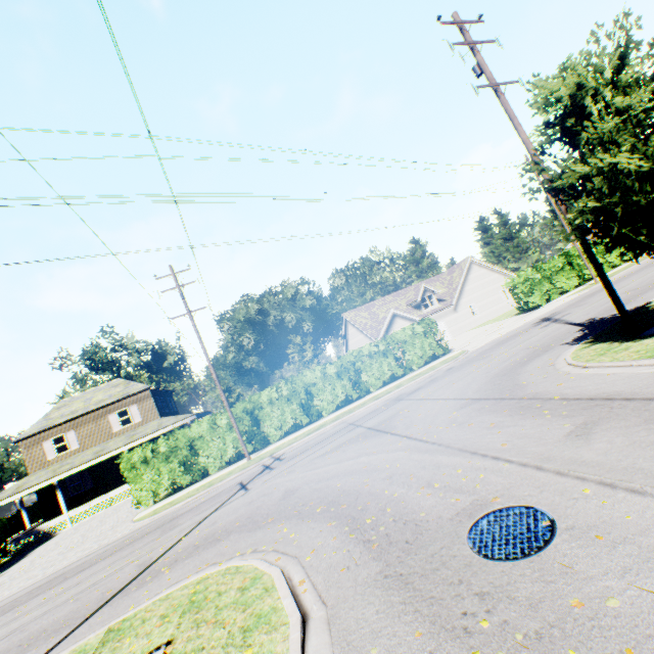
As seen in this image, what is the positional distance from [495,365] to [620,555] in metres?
11.7

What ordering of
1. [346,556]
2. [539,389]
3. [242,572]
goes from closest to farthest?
[346,556], [242,572], [539,389]

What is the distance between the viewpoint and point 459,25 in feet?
36.6

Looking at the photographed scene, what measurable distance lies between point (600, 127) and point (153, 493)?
2308 centimetres

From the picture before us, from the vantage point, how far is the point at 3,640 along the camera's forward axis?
862 centimetres

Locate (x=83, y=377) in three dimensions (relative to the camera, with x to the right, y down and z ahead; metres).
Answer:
(-57.76, 11.99, 77.50)

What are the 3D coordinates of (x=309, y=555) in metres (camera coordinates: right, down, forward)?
(-0.33, 4.19, 5.99)

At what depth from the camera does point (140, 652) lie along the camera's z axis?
5.25 m

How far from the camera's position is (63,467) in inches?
1001

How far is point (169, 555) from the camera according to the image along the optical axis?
367 inches

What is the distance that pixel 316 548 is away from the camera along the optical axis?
20.1 feet

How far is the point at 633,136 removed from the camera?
21.9ft

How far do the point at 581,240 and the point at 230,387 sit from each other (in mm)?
56329

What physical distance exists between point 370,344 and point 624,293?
1452 centimetres

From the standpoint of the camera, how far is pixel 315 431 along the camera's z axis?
1741 cm

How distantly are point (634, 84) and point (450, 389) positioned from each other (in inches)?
404

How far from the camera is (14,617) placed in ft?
32.7

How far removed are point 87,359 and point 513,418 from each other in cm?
9554

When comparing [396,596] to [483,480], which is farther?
[483,480]

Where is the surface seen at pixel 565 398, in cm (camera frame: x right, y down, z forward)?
(564, 168, 773)

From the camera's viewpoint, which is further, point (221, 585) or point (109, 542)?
point (109, 542)

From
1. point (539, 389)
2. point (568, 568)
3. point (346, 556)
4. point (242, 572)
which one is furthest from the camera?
point (539, 389)

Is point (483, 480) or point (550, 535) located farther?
point (483, 480)
